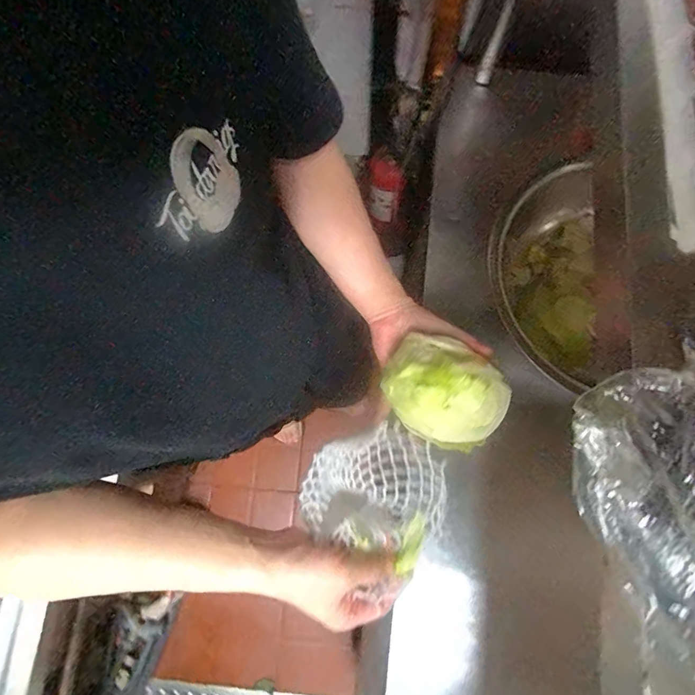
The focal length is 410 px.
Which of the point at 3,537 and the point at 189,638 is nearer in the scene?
the point at 3,537

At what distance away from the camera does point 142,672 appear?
4.330ft

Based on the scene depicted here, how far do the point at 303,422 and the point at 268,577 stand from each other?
106.1cm

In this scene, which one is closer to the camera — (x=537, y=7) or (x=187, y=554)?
(x=187, y=554)

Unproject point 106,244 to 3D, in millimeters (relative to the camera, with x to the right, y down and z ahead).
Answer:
(-254, -110, 427)

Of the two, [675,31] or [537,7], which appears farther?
[537,7]

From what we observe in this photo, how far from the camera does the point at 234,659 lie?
1.374m

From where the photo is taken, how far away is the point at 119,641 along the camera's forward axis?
4.302 ft

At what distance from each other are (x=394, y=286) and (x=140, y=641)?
148.2cm

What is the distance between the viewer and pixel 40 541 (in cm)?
34.5

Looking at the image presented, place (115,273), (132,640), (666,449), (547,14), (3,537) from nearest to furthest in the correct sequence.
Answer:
(666,449), (3,537), (115,273), (547,14), (132,640)

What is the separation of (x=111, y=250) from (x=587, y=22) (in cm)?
63.5

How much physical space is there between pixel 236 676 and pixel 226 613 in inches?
7.32

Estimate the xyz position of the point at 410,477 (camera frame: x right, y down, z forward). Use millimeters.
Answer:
(74, 152, 480)

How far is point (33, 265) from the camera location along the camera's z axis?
1.288ft

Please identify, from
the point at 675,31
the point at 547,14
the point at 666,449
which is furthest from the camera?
the point at 547,14

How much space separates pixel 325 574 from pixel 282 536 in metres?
0.056

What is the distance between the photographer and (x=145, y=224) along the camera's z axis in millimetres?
438

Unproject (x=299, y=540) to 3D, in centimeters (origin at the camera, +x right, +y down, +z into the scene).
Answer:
(-4.9, 19.7, 42.5)

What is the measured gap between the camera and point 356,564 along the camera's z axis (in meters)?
0.413

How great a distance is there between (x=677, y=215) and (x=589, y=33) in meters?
0.421

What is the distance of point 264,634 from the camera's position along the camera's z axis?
1440 mm

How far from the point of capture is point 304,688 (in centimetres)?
133.6
